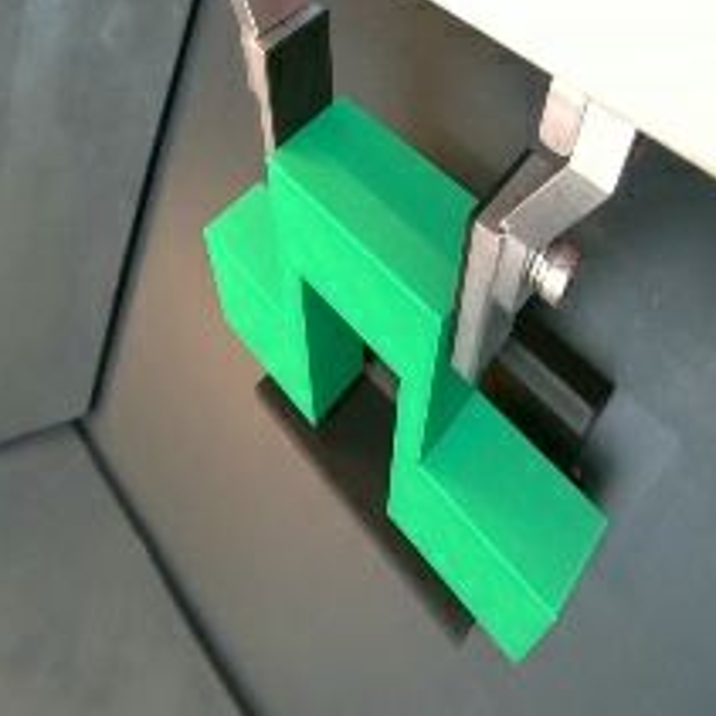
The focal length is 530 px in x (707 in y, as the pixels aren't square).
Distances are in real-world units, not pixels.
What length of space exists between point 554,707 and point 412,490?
0.10 m

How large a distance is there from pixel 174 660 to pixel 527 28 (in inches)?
12.96

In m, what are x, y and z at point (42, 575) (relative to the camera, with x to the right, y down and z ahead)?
(-0.208, 0.108, 0.344)

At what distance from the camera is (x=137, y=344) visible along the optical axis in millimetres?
351

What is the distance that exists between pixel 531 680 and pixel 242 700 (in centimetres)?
17.9

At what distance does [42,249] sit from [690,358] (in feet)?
1.16

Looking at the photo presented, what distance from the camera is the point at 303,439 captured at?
9.06 inches

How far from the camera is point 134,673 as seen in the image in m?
0.32

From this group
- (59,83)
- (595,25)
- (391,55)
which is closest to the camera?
(595,25)

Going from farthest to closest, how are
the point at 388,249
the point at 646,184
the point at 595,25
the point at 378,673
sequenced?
1. the point at 378,673
2. the point at 646,184
3. the point at 388,249
4. the point at 595,25

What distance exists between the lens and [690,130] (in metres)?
0.07

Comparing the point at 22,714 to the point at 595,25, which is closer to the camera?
the point at 595,25

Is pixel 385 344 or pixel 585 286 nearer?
pixel 385 344

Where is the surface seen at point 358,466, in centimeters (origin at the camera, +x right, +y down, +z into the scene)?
(0.0, 3.5, 22.5)

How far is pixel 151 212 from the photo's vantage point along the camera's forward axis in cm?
33.5

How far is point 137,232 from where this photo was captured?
0.35m

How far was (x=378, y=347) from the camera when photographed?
0.15m

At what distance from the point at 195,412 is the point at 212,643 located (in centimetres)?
10.9

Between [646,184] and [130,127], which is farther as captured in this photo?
[130,127]

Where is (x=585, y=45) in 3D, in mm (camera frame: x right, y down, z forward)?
(30, -31, 70)

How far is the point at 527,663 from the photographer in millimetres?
219

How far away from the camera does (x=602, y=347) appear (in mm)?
197

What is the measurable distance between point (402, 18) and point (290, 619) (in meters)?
0.23
